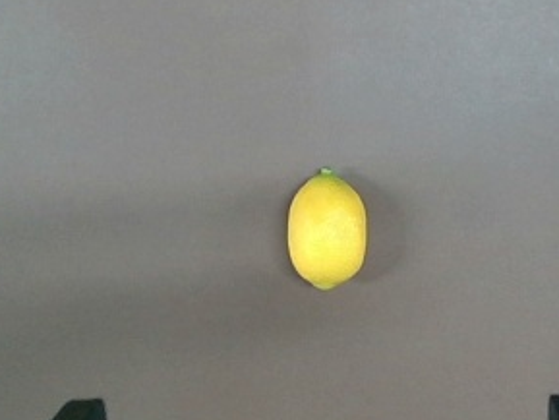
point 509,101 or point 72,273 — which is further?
point 72,273

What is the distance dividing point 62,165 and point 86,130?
36 mm

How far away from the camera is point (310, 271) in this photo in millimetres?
576

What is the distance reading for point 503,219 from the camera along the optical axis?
0.593 m

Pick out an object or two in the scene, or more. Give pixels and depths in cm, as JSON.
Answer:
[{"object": "yellow lemon", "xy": [327, 231], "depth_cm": 56.0}]

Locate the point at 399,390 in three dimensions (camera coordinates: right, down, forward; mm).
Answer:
(100, 148, 629)

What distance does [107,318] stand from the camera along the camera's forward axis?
66.6 centimetres

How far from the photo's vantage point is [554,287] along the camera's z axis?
0.593 m

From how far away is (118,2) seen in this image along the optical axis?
2.048ft

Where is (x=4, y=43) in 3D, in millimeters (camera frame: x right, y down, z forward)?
(-227, -140, 647)

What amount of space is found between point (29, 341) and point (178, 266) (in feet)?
0.480

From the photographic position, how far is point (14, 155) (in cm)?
66.0

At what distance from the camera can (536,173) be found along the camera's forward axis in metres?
0.583

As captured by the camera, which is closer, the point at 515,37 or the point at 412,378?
the point at 515,37

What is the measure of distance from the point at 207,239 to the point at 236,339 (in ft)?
0.288

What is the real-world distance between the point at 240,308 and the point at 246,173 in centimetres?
11.3

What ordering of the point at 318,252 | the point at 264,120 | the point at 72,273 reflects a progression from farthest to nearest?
the point at 72,273
the point at 264,120
the point at 318,252

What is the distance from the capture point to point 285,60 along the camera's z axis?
23.89 inches
